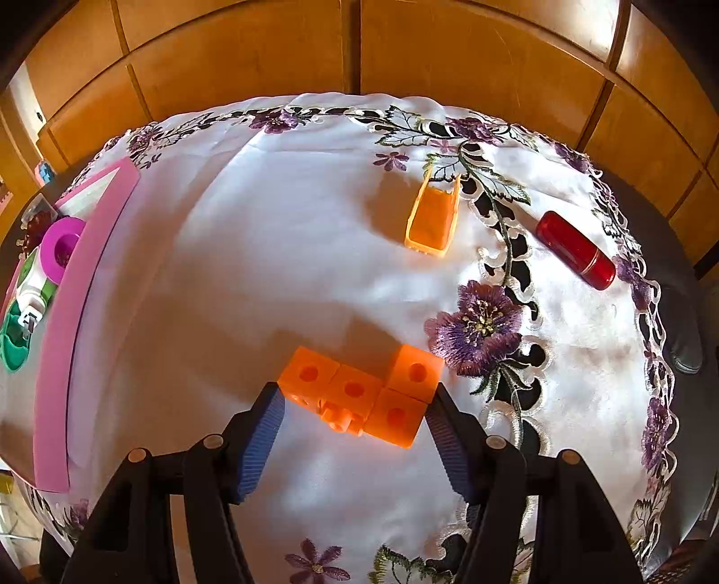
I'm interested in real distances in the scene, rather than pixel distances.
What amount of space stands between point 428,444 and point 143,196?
29.7cm

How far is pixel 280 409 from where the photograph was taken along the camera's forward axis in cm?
11.0

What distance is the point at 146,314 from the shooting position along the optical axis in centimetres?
13.6

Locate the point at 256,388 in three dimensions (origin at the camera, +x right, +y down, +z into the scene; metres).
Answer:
(-0.046, 0.035, 0.122)

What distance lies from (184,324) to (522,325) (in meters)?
0.192

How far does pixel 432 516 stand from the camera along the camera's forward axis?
0.310 ft

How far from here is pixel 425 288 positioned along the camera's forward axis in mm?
147

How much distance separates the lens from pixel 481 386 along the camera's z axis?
0.122m

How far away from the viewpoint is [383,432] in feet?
0.324

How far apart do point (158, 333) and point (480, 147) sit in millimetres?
304

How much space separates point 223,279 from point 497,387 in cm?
16.1

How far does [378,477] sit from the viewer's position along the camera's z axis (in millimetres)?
105

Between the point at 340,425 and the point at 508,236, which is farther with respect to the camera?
the point at 508,236

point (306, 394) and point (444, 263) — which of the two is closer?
point (306, 394)

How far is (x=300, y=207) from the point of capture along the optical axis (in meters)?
0.173

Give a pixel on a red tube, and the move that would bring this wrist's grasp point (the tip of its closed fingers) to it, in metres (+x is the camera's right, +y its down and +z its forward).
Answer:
[575, 249], offset (0.156, -0.082, 0.015)

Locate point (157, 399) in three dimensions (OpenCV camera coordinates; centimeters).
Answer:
(-10.5, 4.6, 11.6)

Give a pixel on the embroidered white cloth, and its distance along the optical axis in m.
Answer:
(269, 251), 0.157 m

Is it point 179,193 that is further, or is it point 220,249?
point 179,193

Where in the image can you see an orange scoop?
[433, 220]
